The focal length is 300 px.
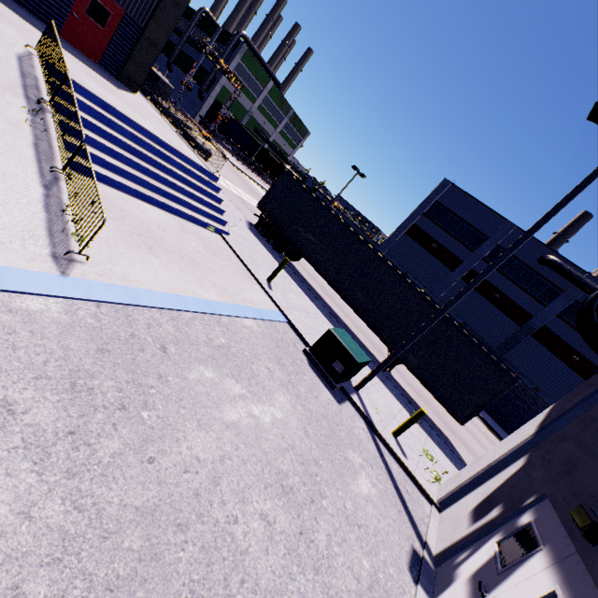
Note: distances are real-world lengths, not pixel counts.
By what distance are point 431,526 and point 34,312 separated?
864 centimetres

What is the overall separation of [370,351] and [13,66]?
629 inches

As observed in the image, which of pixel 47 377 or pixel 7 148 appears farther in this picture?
pixel 7 148

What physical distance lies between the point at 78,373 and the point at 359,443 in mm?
6231

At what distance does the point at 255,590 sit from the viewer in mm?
3332

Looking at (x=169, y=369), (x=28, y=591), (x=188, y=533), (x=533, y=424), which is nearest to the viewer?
(x=28, y=591)

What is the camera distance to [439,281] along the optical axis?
32219mm

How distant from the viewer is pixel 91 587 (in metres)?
2.49

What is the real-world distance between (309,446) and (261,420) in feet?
4.01

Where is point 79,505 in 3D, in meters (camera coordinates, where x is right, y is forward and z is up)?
(-2.07, 2.83, -1.96)

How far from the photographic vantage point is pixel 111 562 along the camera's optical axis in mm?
2684

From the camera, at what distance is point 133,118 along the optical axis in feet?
33.1

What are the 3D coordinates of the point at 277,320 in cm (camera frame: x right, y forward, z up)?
(-71, 967, -68)

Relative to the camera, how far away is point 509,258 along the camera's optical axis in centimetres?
2958

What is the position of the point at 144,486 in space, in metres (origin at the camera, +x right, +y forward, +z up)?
(-1.73, 3.34, -2.09)

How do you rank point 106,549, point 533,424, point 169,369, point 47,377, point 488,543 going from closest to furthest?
point 106,549
point 47,377
point 169,369
point 488,543
point 533,424

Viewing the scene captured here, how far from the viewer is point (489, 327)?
97.0ft

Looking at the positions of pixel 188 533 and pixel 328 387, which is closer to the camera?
pixel 188 533

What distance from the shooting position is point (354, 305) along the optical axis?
568 inches

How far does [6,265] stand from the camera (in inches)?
165

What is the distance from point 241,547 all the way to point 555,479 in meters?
5.44

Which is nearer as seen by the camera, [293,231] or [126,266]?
[126,266]

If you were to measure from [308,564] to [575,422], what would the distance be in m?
6.35
